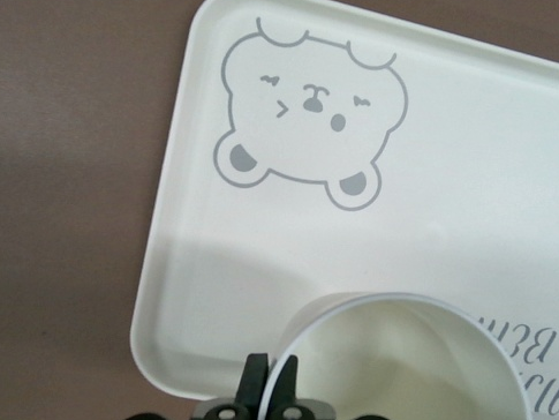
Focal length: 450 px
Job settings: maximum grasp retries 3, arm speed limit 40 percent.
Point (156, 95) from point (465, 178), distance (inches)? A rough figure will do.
7

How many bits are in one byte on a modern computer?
Eight bits

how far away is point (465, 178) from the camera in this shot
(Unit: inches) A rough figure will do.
10

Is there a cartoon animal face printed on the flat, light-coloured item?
Yes, a cartoon bear face is printed on it in grey.

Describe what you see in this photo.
A pale tray with rounded corners rests on a plain brown surface, and it has a grey cartoon bear face printed near one corner, which appears upside down here. A white cup is at the bottom of the view, with dark gripper jaws at its rim. Part of some grey lettering shows at the right edge.

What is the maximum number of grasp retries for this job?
The maximum is 3 grasp retries.

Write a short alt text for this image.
Dark gripper jaws at the rim of a white cup, over a pale tray printed with a cartoon bear.

